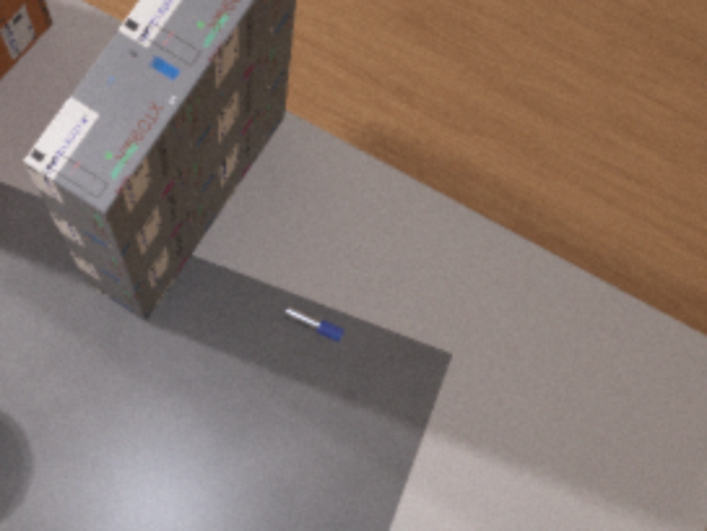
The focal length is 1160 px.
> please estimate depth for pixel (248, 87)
0.733 m.
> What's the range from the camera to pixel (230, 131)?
0.755 m.
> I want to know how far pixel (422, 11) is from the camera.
1.691 m.
